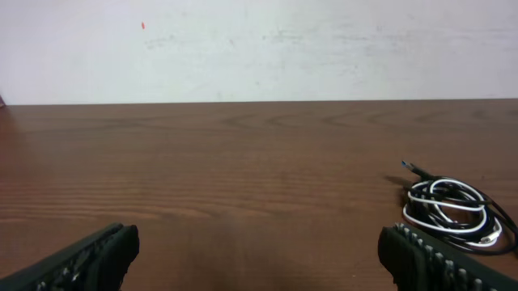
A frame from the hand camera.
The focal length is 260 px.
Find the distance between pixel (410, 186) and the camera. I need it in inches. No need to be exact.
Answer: 14 in
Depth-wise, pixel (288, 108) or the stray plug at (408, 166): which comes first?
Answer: The stray plug at (408, 166)
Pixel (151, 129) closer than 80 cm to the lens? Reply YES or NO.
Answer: YES
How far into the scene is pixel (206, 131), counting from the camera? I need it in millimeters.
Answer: 497 mm
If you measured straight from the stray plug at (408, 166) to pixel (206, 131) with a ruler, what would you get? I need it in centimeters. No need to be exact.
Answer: 34 cm
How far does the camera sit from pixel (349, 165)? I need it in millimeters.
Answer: 409 mm
